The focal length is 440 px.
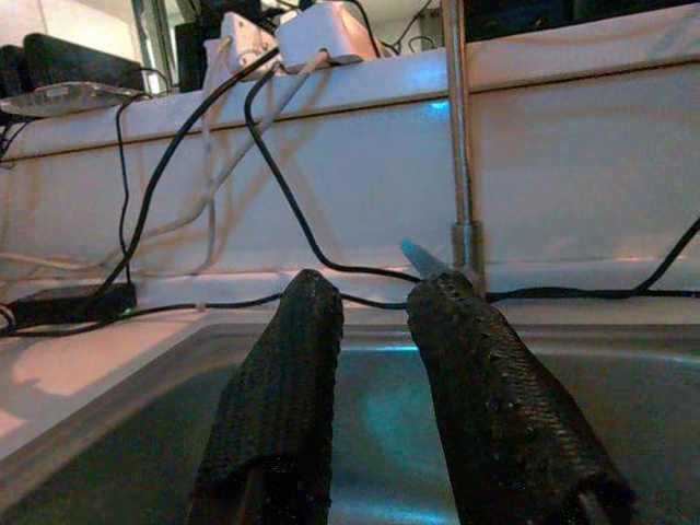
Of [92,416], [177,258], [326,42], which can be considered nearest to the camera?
[92,416]

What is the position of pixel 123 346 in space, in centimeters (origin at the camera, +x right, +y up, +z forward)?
(-22.2, -8.7, 43.0)

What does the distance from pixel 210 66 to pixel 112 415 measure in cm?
37.3

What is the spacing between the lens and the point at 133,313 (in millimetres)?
492

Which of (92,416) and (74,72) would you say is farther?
(74,72)

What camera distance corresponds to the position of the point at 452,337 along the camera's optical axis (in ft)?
0.26

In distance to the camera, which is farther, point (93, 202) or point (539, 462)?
point (93, 202)

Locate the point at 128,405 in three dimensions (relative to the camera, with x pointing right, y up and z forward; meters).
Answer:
(-0.162, -0.108, 0.322)

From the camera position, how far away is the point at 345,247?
44.5 cm

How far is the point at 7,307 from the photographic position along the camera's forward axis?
522 mm

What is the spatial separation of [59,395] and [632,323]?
45.9cm

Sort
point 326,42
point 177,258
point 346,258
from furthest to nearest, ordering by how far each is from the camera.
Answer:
point 177,258, point 346,258, point 326,42

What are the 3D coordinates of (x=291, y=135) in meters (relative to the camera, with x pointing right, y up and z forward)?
(-0.057, 0.120, 0.431)

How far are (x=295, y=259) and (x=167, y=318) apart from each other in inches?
6.25

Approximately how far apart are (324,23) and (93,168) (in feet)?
1.05

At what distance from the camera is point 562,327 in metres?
0.35

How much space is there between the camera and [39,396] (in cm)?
34.8

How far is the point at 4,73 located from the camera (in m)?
0.58

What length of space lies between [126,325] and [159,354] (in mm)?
110

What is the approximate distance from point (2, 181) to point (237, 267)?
0.34m

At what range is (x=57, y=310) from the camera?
508 mm

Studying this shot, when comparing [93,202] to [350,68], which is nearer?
[350,68]

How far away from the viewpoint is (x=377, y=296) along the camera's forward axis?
17.35 inches
